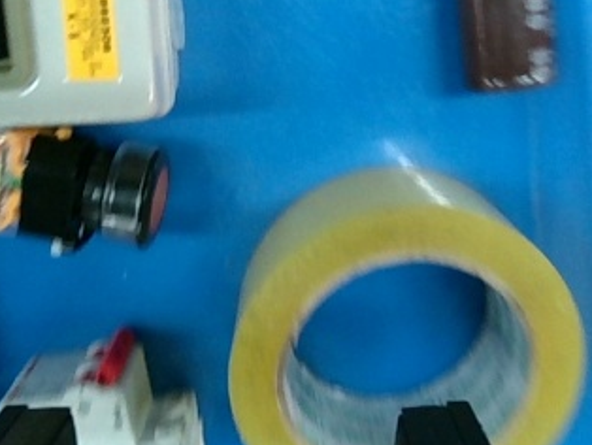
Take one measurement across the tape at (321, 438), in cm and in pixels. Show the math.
Actual span ≈ 11.1 cm
Edge pixels: (231, 398), (562, 281)
Span in the image = sqrt((562 - 231)^2 + (398 - 281)^2) = 351 px
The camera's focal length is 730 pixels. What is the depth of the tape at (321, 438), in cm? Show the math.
Depth = focal length * actual span / span in the image = 730 * 11.1 / 351 = 23.1 cm
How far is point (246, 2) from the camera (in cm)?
25.0
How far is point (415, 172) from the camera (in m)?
0.262
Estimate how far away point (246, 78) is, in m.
0.256
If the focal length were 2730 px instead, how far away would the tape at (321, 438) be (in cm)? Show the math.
Depth = focal length * actual span / span in the image = 2730 * 11.1 / 351 = 86.3 cm
